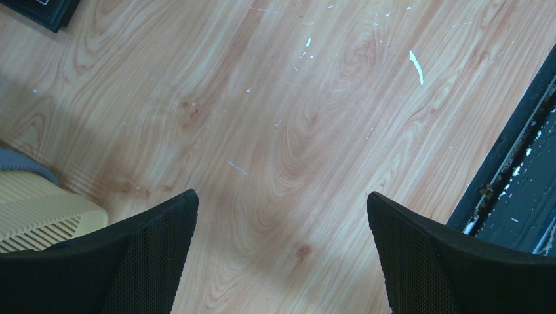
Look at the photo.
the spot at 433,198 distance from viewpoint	28 cm
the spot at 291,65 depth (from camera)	26 cm
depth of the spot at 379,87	27 cm
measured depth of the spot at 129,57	25 cm
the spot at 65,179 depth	25 cm
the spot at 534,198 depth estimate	29 cm
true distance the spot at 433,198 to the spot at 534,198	11 cm
